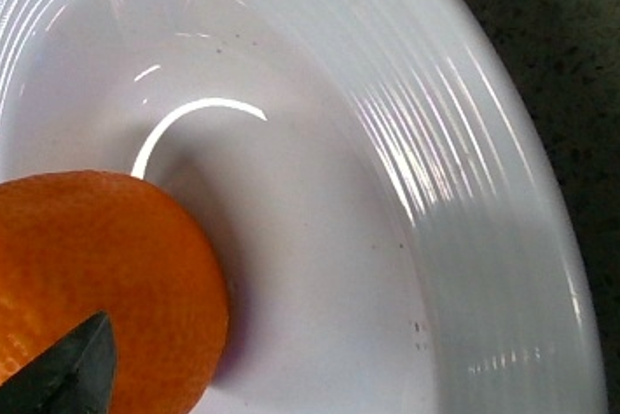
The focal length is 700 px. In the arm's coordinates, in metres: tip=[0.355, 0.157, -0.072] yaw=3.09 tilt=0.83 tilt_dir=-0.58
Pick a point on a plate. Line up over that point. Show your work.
Plate: at (451, 201)
Going straight down, the gripper lands at: (438, 307)
Offset right in the image ~ 0.002 m
Offset up in the image ~ 0.018 m
Image right, in the arm's axes = (cos(yaw), sin(yaw)) = (cos(3.09), sin(3.09)) = (-0.999, 0.052)
Image up, in the arm's axes = (-sin(yaw), cos(yaw)) = (-0.052, -0.999)
Move = offset right * image right + offset up * image up = 0.002 * (-0.999, 0.052) + 0.018 * (-0.052, -0.999) = (-0.003, -0.018) m
Goal = tip + move = (0.355, 0.157) + (-0.003, -0.018) = (0.352, 0.139) m
Distance to move = sqrt((-0.003)**2 + (-0.018)**2) = 0.018 m
Lined up already (within 0.02 m)? 0.018 < 0.02, so yes
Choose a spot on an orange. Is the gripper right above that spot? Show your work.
Orange: at (68, 290)
Going straight down, the gripper lands at: (438, 307)
Offset right in the image ~ -0.075 m
Offset up in the image ~ -0.009 m, after correcting for the viewing angle (in raw pixels, the point is above the landing spot)
Image right, in the arm's axes = (cos(yaw), sin(yaw)) = (cos(3.09), sin(3.09)) = (-0.999, 0.052)
Image up, in the arm's axes = (-sin(yaw), cos(yaw)) = (-0.052, -0.999)
Move = offset right * image right + offset up * image up = -0.075 * (-0.999, 0.052) + (-0.009) * (-0.052, -0.999) = (0.075, 0.005) m
Goal = tip + move = (0.355, 0.157) + (0.075, 0.005) = (0.430, 0.162) m
Distance to move = sqrt(0.075**2 + 0.005**2) = 0.075 m
Lined up (within 0.02 m)? 0.075 >= 0.02, so no
